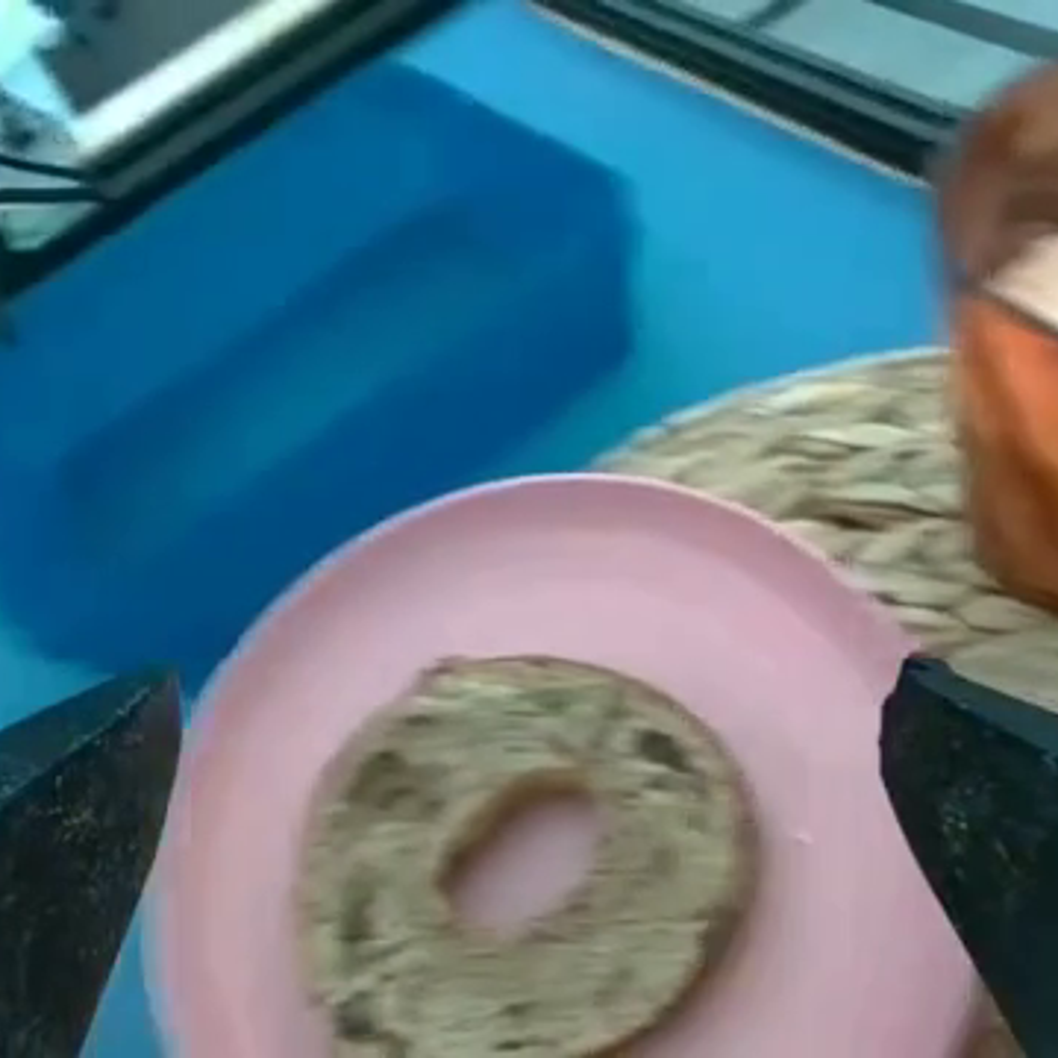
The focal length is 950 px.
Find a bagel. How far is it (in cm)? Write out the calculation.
Location: (506, 730)
Opposite edges: (301, 856), (753, 856)
Size in pixels = 753 - 301 = 452 px
Actual size ≈ 11.2 cm
Distance from the camera = focal length × actual size / size in pixels = 950 × 11.2 / 452 = 23.5 cm
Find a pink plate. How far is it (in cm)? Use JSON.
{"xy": [606, 571], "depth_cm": 27.8}
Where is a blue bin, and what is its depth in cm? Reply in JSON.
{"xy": [280, 365], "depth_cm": 43.3}
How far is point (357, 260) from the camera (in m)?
0.457
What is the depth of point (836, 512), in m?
0.278
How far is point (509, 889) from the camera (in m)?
0.231
